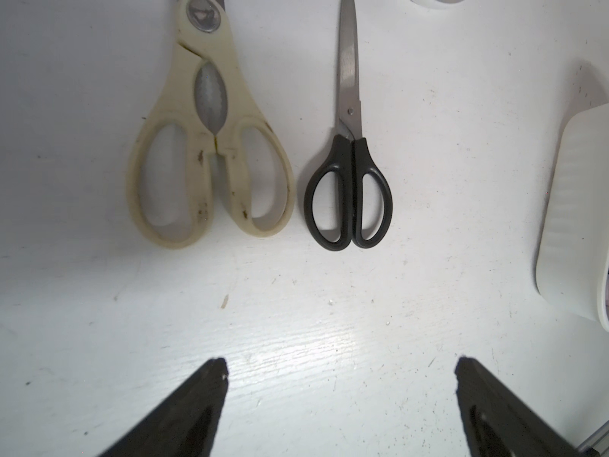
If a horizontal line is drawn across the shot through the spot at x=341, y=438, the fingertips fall above it.
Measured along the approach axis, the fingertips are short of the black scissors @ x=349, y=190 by 10.2 centimeters.
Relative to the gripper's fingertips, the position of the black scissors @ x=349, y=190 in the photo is higher.
